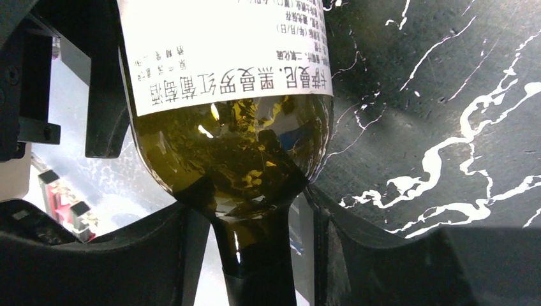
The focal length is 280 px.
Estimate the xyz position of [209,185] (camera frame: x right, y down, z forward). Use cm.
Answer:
(-1.9, 0.9, 8.6)

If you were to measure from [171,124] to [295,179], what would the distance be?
43mm

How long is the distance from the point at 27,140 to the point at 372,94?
0.638 feet

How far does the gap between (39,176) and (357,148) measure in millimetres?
764

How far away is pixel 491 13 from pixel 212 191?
0.173 meters

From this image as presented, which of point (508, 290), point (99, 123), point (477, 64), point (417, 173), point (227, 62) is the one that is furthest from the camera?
point (417, 173)

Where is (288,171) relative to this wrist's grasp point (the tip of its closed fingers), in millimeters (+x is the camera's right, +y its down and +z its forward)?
(14, -12, -59)

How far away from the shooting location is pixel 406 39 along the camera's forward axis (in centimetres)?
17.2

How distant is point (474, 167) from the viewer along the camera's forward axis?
7.35 inches

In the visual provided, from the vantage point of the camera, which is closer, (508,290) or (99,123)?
(508,290)

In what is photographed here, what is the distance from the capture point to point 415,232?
233 mm

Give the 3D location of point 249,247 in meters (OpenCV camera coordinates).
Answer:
(-0.008, 0.035, 0.105)

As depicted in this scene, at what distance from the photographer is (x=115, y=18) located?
0.090 m

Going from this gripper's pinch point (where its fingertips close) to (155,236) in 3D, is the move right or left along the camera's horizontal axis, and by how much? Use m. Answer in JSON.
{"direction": "left", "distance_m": 0.025}

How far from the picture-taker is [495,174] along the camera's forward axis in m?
0.182

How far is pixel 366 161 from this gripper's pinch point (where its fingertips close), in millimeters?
116

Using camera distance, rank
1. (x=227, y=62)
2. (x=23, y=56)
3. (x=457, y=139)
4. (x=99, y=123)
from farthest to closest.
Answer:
(x=457, y=139), (x=99, y=123), (x=23, y=56), (x=227, y=62)

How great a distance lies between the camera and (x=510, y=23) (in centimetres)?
14.6

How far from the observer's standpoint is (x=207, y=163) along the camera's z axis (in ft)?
0.269

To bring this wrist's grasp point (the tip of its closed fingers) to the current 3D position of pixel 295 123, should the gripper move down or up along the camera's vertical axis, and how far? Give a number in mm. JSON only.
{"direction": "up", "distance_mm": 27}

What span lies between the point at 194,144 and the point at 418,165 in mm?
182

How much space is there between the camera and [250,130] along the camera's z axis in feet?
0.264

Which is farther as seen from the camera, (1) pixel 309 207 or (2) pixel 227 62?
(1) pixel 309 207

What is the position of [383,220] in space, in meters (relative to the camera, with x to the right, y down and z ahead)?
(0.099, 0.057, 0.245)

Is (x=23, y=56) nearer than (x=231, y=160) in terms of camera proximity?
No

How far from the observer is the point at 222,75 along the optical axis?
77mm
